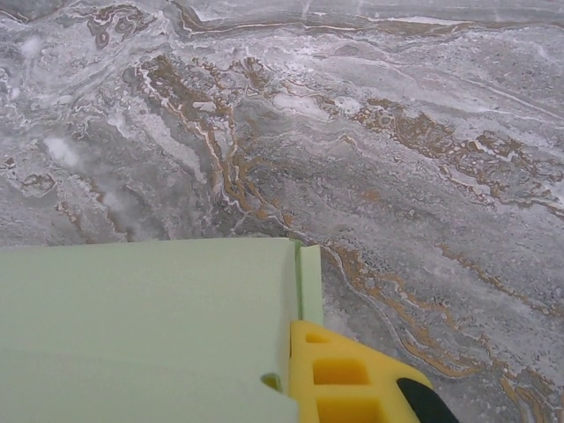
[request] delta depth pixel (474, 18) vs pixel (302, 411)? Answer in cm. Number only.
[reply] 18.8
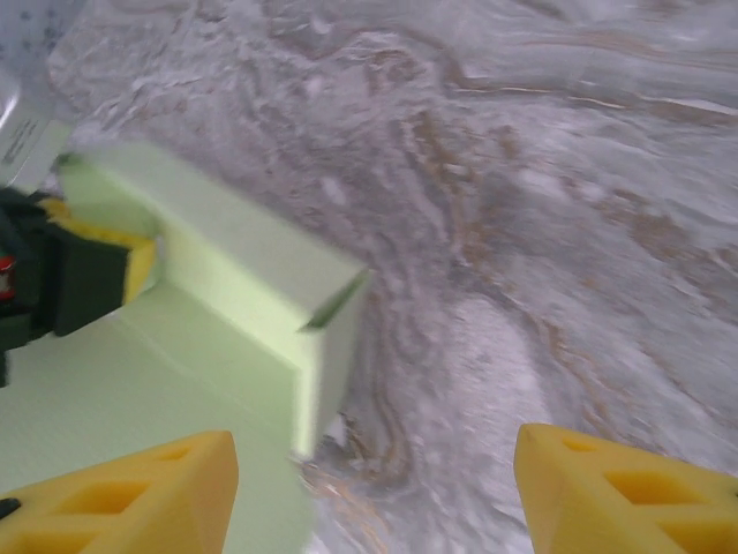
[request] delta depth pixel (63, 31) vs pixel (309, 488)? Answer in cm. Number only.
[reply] 24.8
